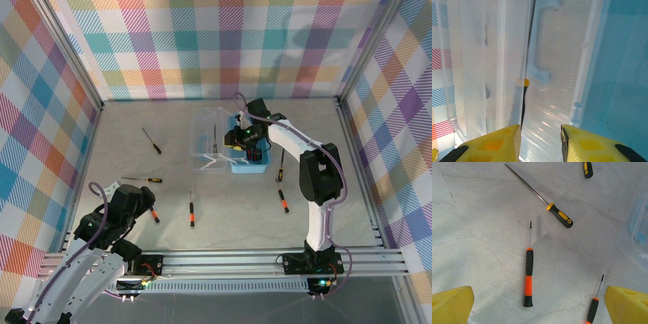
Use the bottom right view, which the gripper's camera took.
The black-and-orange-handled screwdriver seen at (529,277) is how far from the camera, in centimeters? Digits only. 21.8
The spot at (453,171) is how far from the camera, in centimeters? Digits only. 21.2
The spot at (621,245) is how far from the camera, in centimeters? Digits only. 31.4
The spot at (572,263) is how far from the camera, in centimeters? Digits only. 26.1
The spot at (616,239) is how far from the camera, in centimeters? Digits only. 31.2
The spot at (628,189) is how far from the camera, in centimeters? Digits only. 35.7
